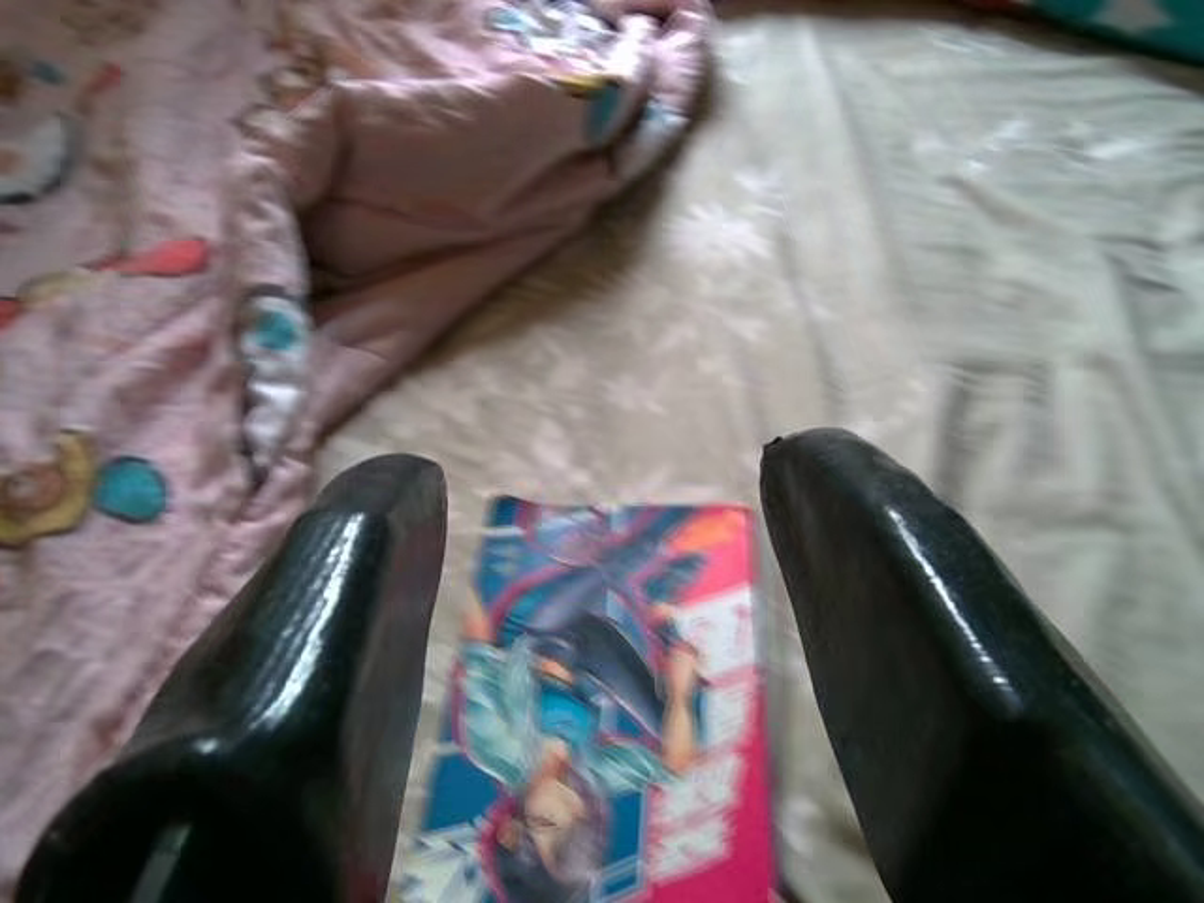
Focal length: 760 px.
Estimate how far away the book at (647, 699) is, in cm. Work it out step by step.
Physical span ≈ 15.1 cm
Edges: (446, 699), (764, 699)
Apparent span = 764 - 446 = 318 px
Distance from the camera = focal length * physical span / apparent span = 760 * 15.1 / 318 = 36.1 cm
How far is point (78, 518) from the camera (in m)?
0.410
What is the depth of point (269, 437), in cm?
43.1
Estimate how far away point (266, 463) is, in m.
0.423
